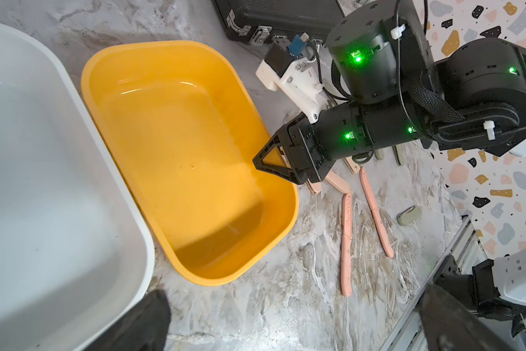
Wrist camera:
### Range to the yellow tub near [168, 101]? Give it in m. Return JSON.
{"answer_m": 0.329}

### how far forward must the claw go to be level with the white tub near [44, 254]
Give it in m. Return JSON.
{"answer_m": 0.099}

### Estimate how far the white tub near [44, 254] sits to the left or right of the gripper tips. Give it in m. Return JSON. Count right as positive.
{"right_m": -0.217}

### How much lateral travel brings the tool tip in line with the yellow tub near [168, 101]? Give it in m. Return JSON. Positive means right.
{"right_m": -0.162}

